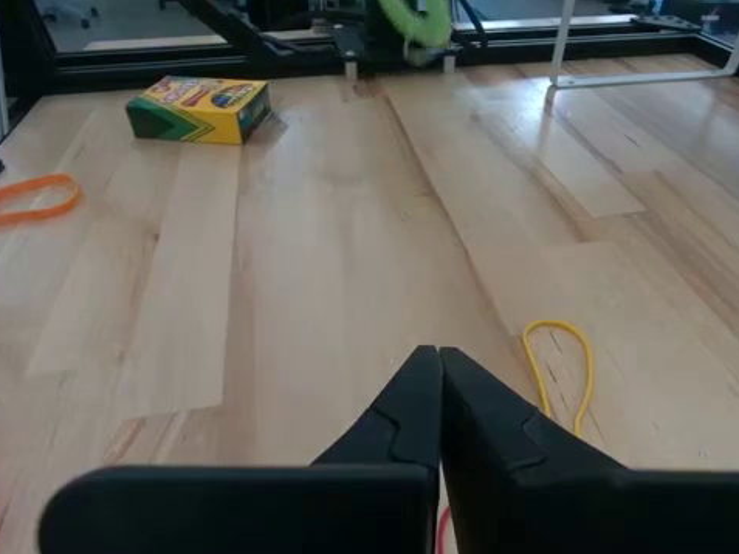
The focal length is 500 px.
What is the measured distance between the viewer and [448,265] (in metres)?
0.290

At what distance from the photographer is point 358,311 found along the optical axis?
0.868 feet

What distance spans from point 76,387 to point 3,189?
219 millimetres

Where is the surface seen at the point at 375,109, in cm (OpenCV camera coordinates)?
(0.6, -15.7, 46.9)

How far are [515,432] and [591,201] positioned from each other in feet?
1.027

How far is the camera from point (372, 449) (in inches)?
2.45

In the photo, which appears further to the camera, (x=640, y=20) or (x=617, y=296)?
(x=640, y=20)

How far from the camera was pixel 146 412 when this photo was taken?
0.726 ft

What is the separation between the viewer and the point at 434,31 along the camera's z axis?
20.29 inches

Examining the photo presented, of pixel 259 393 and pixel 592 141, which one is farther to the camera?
pixel 592 141

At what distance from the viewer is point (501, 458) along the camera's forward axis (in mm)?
59

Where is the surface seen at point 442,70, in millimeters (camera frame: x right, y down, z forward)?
(81, -228, 547)

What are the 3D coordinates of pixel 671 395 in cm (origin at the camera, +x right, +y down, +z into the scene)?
(13.5, 5.3, 21.6)

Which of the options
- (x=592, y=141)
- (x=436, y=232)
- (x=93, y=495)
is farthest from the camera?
(x=592, y=141)

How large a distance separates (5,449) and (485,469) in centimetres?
22.3

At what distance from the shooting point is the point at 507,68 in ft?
1.804

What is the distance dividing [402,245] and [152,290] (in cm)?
14.4

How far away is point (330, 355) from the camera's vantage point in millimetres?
242

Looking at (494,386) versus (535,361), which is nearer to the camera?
(494,386)

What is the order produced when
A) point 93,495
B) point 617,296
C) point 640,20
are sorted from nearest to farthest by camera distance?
point 93,495 < point 617,296 < point 640,20

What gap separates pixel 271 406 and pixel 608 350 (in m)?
0.161

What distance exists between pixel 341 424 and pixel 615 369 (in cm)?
13.0

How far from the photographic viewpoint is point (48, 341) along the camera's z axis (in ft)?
0.840
